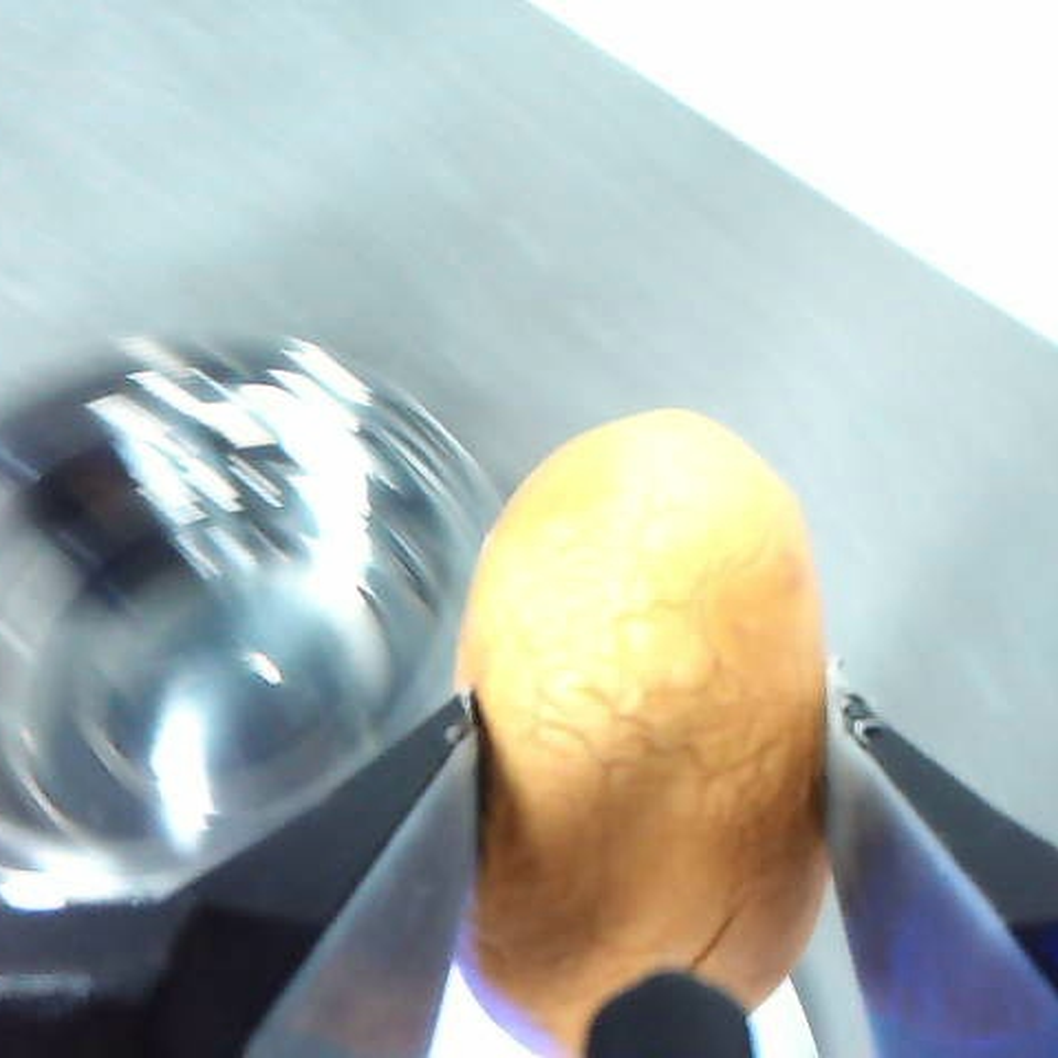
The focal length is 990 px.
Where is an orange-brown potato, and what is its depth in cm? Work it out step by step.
Location: (644, 629)
Opposite edges: (486, 733), (824, 728)
Apparent size = √((824 − 486)² + (733 − 728)²) = 338 px
Physical size ≈ 4.3 cm
Depth = focal length × physical size ÷ apparent size = 990 × 4.3 ÷ 338 = 12.6 cm
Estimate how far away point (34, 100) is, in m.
0.66
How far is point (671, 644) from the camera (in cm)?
11.6
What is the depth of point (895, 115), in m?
0.68
